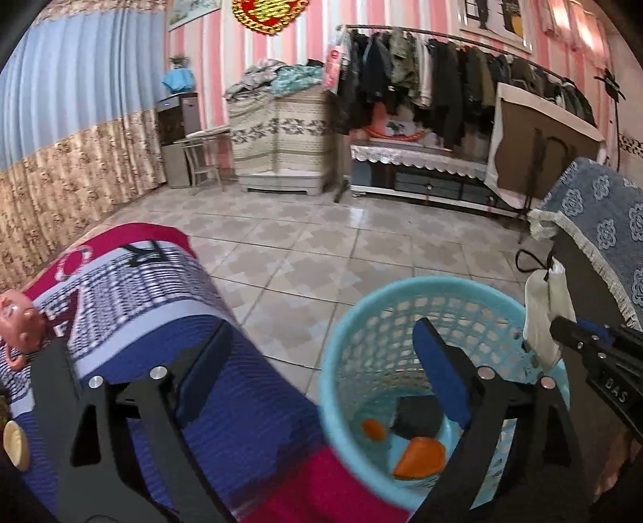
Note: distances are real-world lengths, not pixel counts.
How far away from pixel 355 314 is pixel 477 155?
216.4cm

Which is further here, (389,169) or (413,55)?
(389,169)

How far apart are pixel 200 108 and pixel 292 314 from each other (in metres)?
2.51

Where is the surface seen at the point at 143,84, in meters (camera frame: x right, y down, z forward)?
(-1.941, -1.864, 1.671)

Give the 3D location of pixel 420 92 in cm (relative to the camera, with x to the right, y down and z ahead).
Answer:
(63.3, -103.6, 123.6)

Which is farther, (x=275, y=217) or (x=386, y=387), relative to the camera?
(x=275, y=217)

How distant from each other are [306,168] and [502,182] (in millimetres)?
1405

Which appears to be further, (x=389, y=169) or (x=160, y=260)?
(x=389, y=169)

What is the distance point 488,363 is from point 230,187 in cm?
233.8

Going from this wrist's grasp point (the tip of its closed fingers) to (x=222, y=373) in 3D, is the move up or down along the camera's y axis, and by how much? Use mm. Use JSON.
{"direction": "down", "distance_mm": 58}

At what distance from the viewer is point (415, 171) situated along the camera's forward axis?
5.443 ft

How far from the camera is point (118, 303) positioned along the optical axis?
206 mm

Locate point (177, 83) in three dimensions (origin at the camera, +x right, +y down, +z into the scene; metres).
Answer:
(-1.497, -1.786, 1.778)

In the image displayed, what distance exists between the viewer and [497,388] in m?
0.06

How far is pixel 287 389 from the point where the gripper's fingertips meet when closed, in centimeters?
9.6

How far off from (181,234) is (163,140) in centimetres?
257.9

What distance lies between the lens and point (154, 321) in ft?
0.65

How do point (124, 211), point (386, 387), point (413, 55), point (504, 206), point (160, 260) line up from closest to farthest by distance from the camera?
point (160, 260) → point (386, 387) → point (413, 55) → point (504, 206) → point (124, 211)

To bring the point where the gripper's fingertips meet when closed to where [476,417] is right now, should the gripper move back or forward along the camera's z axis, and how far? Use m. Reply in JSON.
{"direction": "back", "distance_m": 0.081}

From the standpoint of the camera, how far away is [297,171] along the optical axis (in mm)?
1810

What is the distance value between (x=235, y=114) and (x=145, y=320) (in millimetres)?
1944

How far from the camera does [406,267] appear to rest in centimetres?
113.1

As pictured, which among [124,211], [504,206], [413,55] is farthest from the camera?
[124,211]

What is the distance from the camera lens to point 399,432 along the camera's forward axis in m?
0.30

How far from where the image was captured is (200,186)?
2.29 m

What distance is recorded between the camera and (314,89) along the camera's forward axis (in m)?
1.43

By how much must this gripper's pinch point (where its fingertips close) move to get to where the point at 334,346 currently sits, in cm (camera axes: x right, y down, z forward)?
(1.1, 4.1, 6.6)
